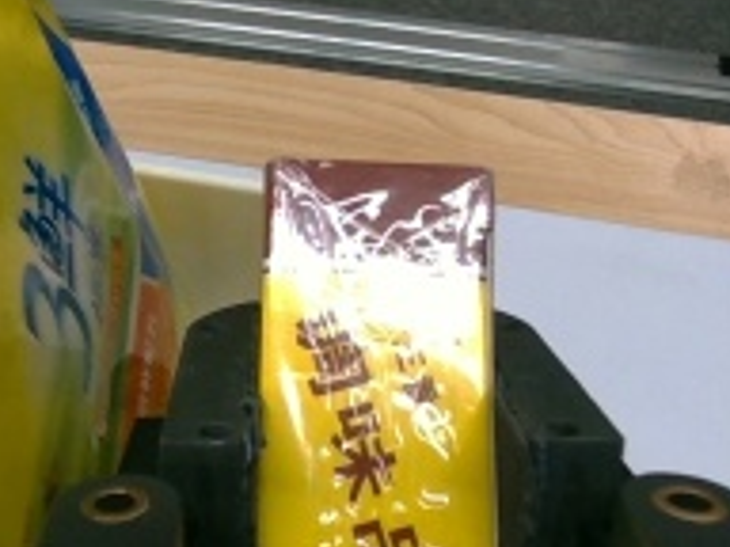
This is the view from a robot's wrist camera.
Prompt: I'd like the distance from the camera to the spot at pixel x=363, y=279.
Response: 0.093 m or so.

Prompt: What's the camera's distance to the spot at pixel x=724, y=1?
Response: Approximately 1.273 m.

Prompt: Need depth of the spot at pixel x=420, y=207 from the camera.
Response: Close to 0.095 m.

Prompt: Is the spot at pixel x=568, y=480 or the spot at pixel x=576, y=264 the nearer one?
Response: It's the spot at pixel x=568, y=480.

Prompt: I want the one farther from the camera, the spot at pixel x=644, y=374 or the spot at pixel x=195, y=260.
Response: I think the spot at pixel x=644, y=374.

